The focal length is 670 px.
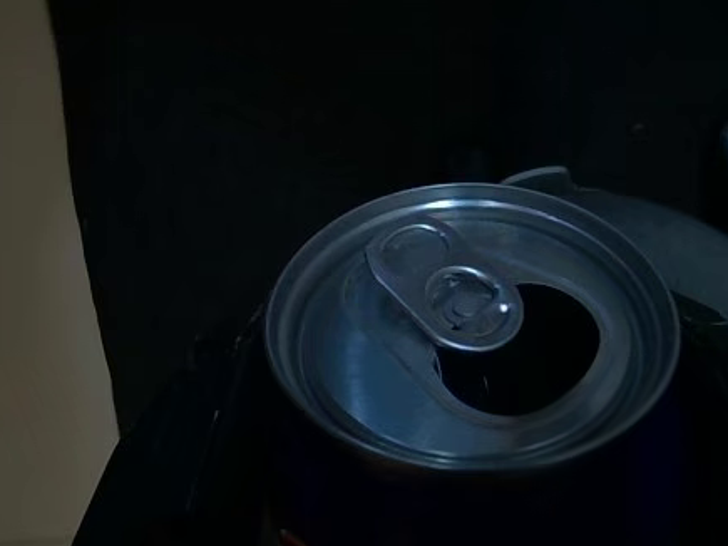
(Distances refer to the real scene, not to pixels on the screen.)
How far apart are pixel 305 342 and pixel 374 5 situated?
23.77 inches

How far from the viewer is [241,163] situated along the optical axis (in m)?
0.658

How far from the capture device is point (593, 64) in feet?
1.983

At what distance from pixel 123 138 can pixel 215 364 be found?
0.644 metres

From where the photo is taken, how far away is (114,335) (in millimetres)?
703

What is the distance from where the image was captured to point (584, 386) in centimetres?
7.4

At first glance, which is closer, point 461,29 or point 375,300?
point 375,300

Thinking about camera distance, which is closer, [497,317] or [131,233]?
[497,317]

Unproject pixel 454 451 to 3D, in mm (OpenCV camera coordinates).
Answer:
(9, 18, 70)

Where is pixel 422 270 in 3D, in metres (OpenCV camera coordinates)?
(0.007, 0.000, 0.083)

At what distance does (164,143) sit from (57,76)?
0.398ft

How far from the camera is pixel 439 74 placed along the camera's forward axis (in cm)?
61.7

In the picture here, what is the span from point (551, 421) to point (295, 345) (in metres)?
0.030

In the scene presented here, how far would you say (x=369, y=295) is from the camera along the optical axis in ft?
0.281

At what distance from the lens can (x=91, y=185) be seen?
67.5cm

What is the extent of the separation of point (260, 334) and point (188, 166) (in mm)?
616

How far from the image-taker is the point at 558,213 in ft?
0.290

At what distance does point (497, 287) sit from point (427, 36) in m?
0.586

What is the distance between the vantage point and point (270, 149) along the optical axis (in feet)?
2.137

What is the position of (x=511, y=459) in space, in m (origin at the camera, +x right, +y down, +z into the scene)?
(0.015, 0.019, 0.068)
